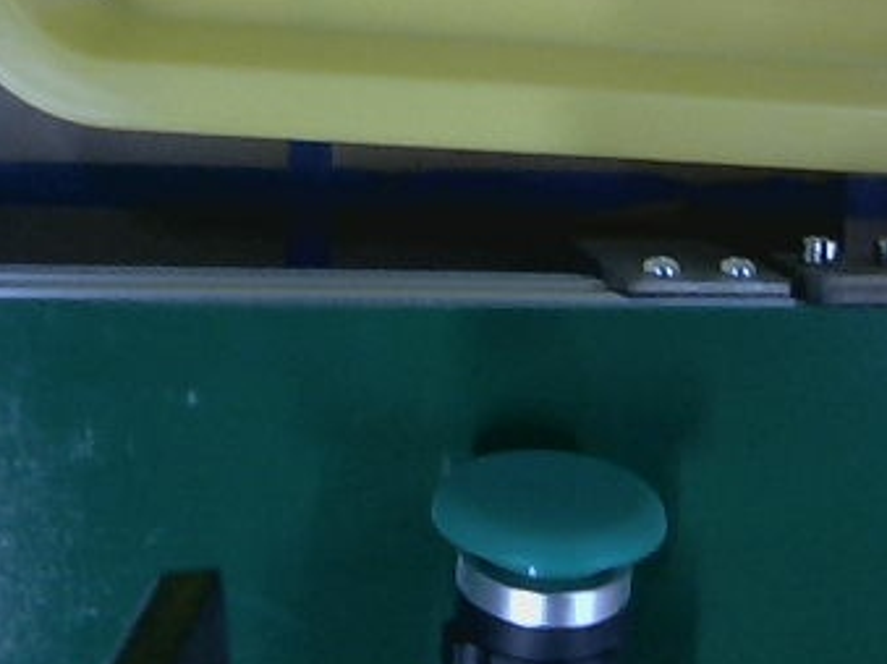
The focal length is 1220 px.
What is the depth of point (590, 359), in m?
0.22
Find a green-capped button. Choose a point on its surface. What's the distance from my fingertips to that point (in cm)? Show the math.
Where the fingertips would meet: at (586, 589), depth ≈ 16.0 cm
Green-capped button: at (535, 516), depth ≈ 21.0 cm
Forward = object depth − fingertip depth = 21.0 − 16.0 = 5.0 cm
Right of the fingertips ≈ -0.5 cm
Down from the fingertips ≈ 0.5 cm
Total distance = √(forward² + right² + down²) = √(5.0² + (-0.5)² + 0.5²) = 5.0 cm
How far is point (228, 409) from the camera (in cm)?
21.6
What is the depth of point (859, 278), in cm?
22.3
